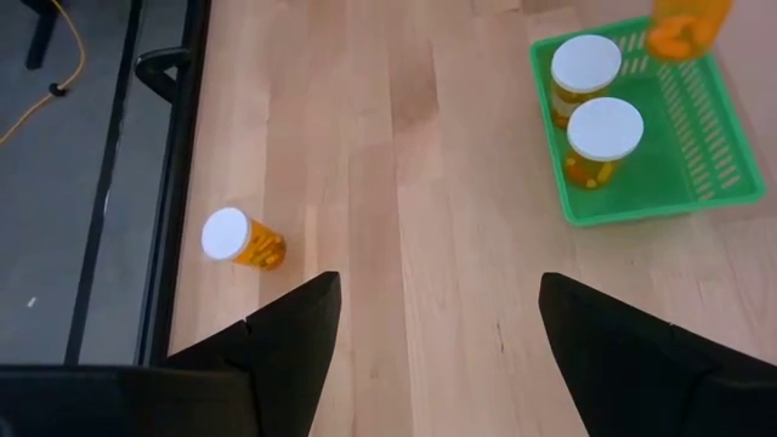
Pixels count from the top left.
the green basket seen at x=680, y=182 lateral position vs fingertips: right: 0.212 metres
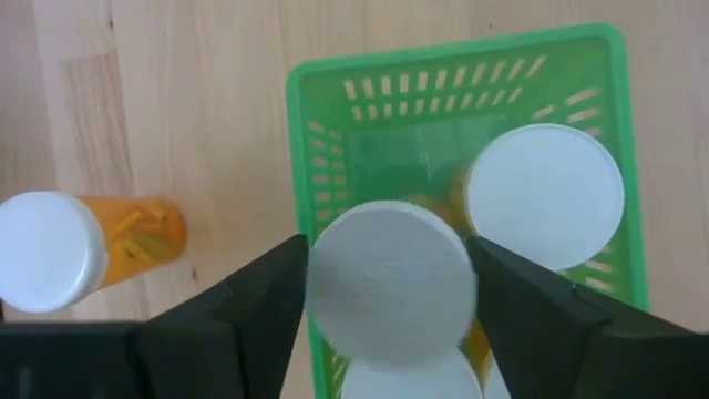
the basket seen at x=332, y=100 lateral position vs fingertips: left: 0.020 metres
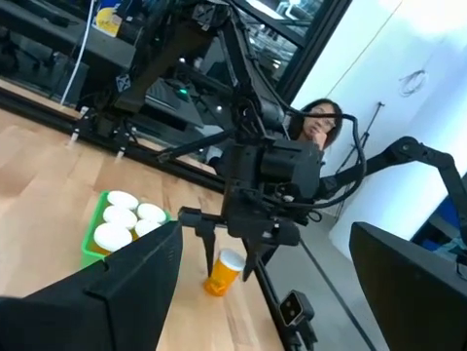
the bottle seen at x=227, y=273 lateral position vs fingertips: left: 0.015 metres
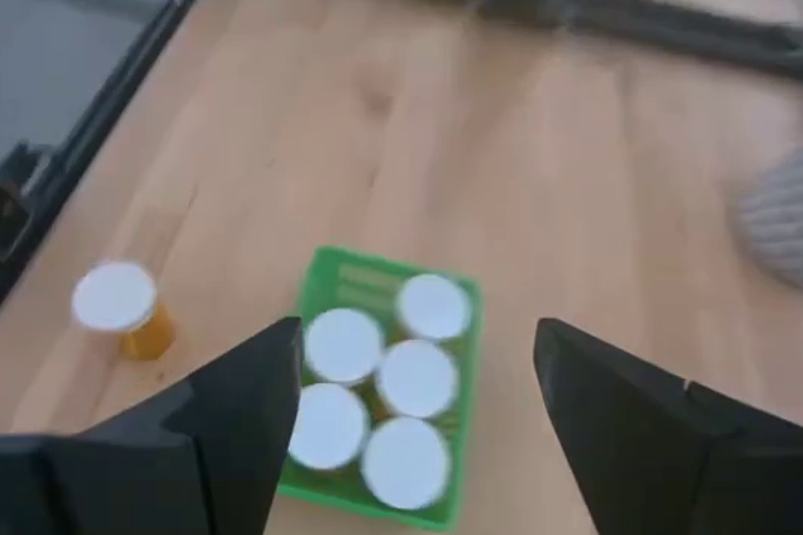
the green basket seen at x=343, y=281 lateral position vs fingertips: left: 0.032 metres
